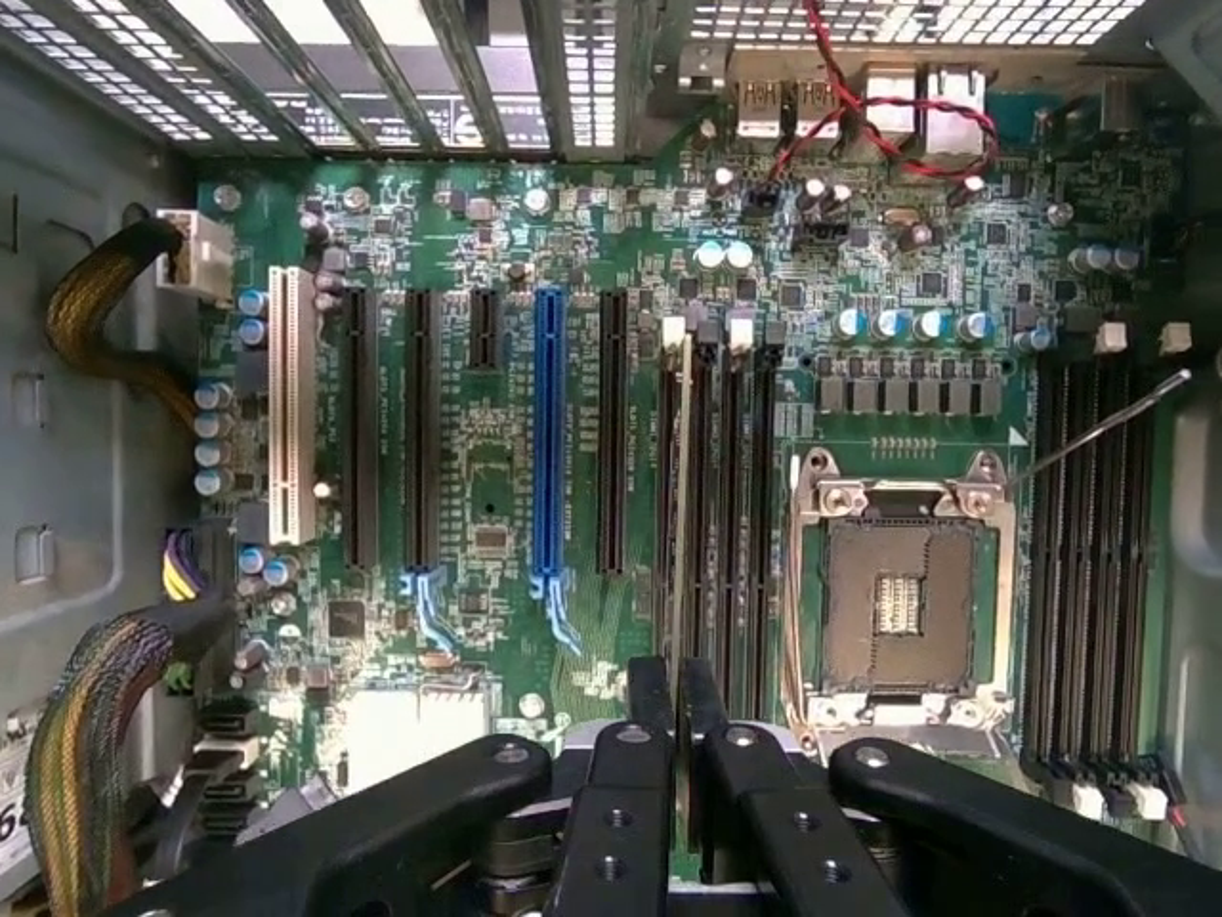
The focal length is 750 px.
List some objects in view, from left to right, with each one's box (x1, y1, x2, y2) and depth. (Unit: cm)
- multicolored cable bundle: [25, 533, 233, 917]; 16.4 cm
- multicolored cable bundle: [46, 218, 195, 428]; 17.3 cm
- green computer motherboard: [199, 139, 1180, 793]; 24.2 cm
- white expansion slot: [267, 266, 317, 544]; 22.5 cm
- black memory slot: [340, 287, 380, 571]; 23.4 cm
- black memory slot: [403, 290, 441, 573]; 23.2 cm
- black memory slot: [468, 288, 502, 371]; 23.2 cm
- blue expansion slot: [531, 288, 580, 655]; 23.7 cm
- black memory slot: [598, 290, 628, 575]; 23.4 cm
- black memory slot: [653, 355, 680, 653]; 24.1 cm
- black memory slot: [682, 329, 718, 657]; 24.4 cm
- black memory slot: [714, 348, 745, 716]; 24.2 cm
- black memory slot: [745, 327, 783, 720]; 22.9 cm
- black memory slot: [1113, 413, 1155, 758]; 24.3 cm

